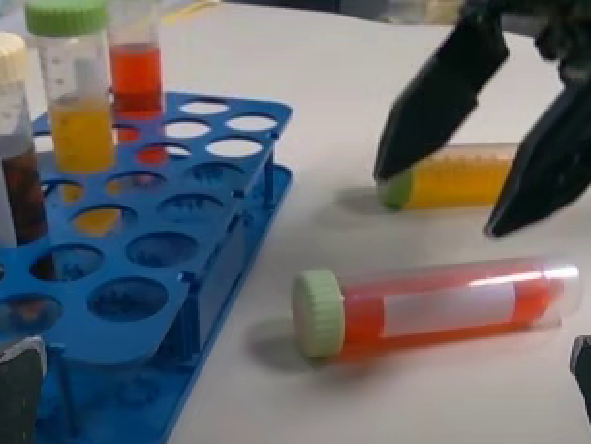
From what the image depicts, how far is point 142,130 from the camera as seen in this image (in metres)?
0.40

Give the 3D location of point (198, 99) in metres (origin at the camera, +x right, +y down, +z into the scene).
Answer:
(-0.057, -0.071, 0.452)

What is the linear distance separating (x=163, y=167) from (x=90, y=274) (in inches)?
3.44

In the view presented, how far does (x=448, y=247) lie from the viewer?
39.1 centimetres

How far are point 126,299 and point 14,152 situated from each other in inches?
2.67

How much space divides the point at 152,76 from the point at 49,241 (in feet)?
0.49

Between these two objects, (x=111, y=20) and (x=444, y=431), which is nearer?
(x=444, y=431)

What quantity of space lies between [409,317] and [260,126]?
8.42 inches

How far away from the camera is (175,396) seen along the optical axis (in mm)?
273

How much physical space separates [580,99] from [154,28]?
231mm

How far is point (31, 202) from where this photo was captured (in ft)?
0.93

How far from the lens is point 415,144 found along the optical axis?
0.34 metres

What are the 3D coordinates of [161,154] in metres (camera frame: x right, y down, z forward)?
(-0.067, -0.034, 0.386)

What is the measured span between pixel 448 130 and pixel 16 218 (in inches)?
7.20

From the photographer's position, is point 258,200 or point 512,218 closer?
point 512,218

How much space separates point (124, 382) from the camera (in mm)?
278

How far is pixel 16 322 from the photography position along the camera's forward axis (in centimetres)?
24.9

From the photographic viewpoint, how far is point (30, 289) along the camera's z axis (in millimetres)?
259

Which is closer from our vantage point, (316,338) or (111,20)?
(316,338)

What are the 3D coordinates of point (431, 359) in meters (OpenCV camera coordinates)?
(0.055, 0.056, 0.306)

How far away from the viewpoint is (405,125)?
0.33m
